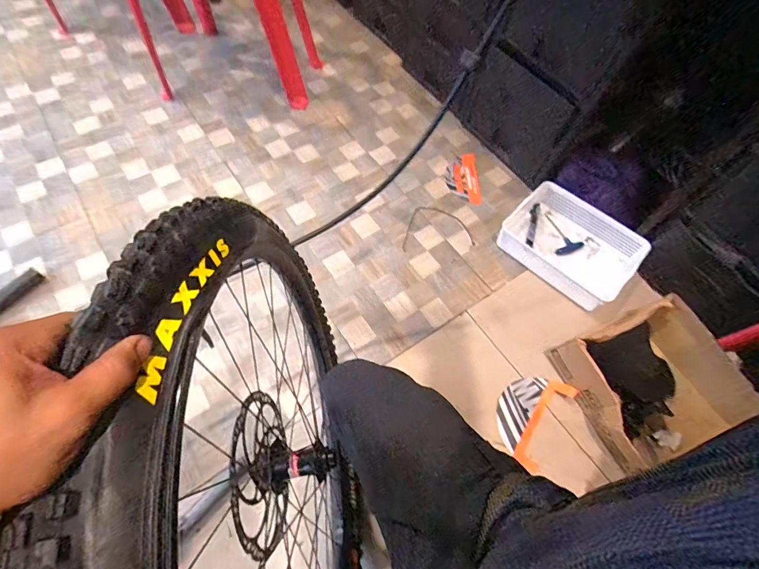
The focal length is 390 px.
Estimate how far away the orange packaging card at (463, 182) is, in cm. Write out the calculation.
Endpoints: (466, 153), (475, 205)
Real span ≈ 16.5 cm
Span in the image = sqrt((475 - 466)^2 + (205 - 153)^2) = 53 px
Distance = focal length * real span / span in the image = 390 * 16.5 / 53 = 121.4 cm
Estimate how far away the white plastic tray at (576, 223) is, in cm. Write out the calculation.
Endpoints: (516, 207), (625, 284)
Real span ≈ 37.0 cm
Span in the image = sqrt((625 - 516)^2 + (284 - 207)^2) = 133 px
Distance = focal length * real span / span in the image = 390 * 37.0 / 133 = 108.5 cm
